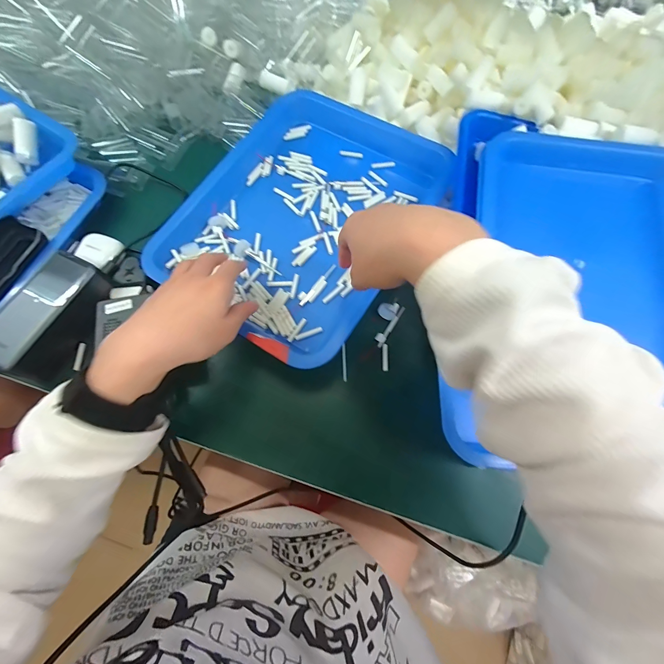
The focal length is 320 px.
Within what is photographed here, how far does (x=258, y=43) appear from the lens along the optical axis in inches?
18.04

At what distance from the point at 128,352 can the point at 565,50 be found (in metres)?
0.577

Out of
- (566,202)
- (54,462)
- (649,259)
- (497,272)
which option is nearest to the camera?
(497,272)

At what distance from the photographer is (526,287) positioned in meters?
0.140

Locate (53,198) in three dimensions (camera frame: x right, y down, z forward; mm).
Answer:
(-355, -170, 404)

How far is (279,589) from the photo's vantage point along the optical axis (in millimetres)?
342

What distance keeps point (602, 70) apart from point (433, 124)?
0.198 metres

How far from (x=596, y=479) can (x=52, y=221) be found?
0.565m

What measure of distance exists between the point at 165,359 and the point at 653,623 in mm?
278

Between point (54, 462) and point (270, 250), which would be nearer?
point (54, 462)

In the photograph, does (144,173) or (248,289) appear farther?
(144,173)

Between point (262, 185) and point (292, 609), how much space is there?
0.494m

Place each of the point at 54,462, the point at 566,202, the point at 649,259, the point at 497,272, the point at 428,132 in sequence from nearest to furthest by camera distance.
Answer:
the point at 497,272, the point at 54,462, the point at 649,259, the point at 566,202, the point at 428,132

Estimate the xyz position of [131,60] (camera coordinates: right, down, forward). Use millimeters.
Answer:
(-271, -366, 427)

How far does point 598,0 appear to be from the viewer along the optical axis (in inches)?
23.46

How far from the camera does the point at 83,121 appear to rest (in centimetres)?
44.8

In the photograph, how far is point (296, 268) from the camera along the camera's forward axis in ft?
1.231

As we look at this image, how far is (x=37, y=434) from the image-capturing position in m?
0.202

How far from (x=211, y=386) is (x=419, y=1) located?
0.557 m

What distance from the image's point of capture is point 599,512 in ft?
0.458

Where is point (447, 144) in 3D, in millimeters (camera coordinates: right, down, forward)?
(154, -249, 421)

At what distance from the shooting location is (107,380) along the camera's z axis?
8.01 inches
